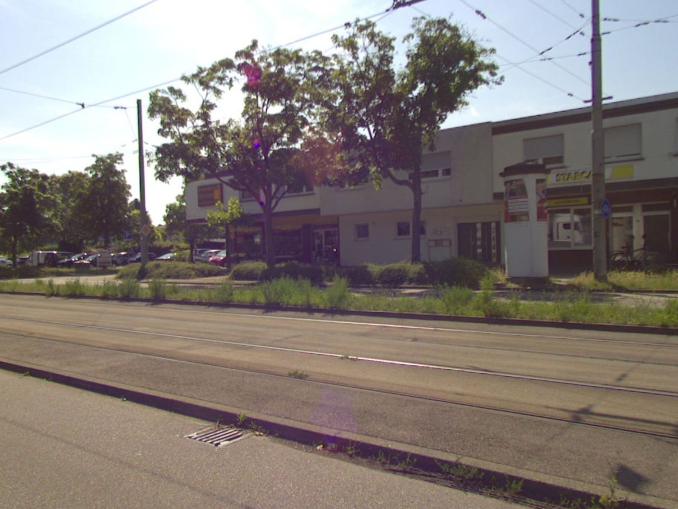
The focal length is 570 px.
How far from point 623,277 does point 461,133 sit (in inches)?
451

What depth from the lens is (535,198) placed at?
2088 cm

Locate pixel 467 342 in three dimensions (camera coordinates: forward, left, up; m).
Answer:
(9.09, -1.93, -1.30)

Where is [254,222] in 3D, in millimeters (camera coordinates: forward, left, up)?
(35295, 5295, 1937)

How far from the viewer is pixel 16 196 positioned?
40488 mm

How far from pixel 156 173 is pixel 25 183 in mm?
25589

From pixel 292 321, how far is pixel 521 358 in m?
5.43

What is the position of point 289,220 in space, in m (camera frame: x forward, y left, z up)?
(38.02, 3.34, 2.17)

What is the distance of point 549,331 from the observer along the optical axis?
9.97 meters

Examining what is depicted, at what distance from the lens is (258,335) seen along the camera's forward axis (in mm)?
10010

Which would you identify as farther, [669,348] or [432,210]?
[432,210]

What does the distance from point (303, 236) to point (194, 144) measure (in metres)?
13.2

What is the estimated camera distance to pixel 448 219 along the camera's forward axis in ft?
105

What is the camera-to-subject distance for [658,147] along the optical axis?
2502cm

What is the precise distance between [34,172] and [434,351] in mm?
45775

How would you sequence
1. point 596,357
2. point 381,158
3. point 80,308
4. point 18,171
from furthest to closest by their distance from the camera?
point 18,171 > point 381,158 > point 80,308 > point 596,357

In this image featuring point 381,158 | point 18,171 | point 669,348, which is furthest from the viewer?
point 18,171

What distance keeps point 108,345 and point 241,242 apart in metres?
31.8

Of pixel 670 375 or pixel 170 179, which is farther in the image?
pixel 170 179

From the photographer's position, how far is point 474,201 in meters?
29.1

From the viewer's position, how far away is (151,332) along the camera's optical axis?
10.6 metres

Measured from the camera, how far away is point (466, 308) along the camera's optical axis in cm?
1162
